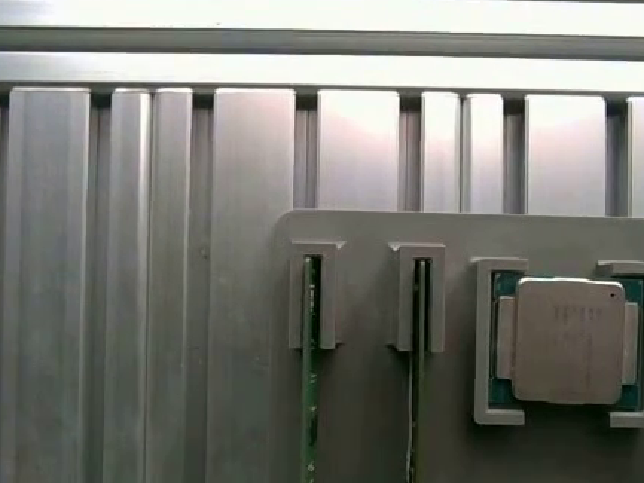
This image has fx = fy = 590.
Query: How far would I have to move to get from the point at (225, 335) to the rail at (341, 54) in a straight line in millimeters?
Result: 117 mm.
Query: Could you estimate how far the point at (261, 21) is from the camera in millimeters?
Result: 235 mm.
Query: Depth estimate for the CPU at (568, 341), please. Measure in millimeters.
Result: 196 mm.
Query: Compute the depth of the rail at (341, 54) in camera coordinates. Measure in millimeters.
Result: 234 mm.
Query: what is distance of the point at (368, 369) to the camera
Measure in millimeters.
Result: 211 mm.
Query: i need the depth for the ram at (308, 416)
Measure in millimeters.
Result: 191 mm.
